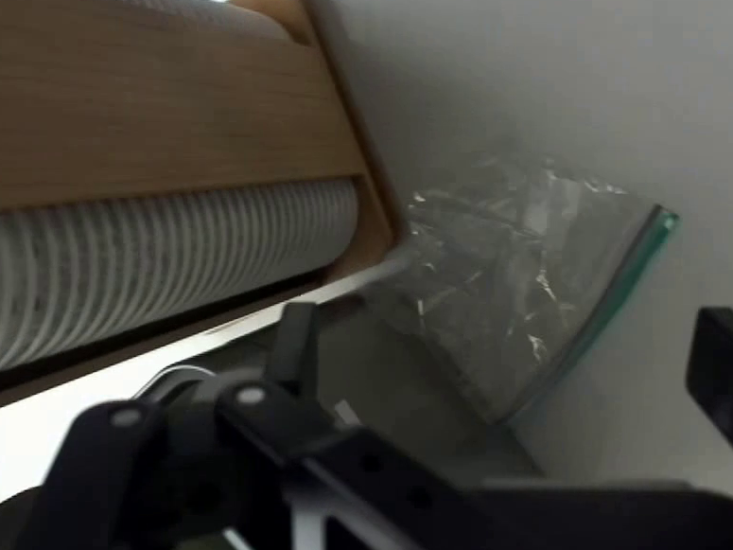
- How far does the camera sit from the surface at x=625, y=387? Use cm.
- The camera is 45.1cm from the surface at x=625, y=387.
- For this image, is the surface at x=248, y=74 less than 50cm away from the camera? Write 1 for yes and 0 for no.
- 1
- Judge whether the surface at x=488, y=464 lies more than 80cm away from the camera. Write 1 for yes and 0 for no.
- 0
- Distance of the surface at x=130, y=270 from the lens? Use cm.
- It's roughly 29.7cm from the lens.
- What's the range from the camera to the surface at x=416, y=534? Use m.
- The depth is 0.079m.
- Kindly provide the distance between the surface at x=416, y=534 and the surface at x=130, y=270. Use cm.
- Looks like 24.4cm.
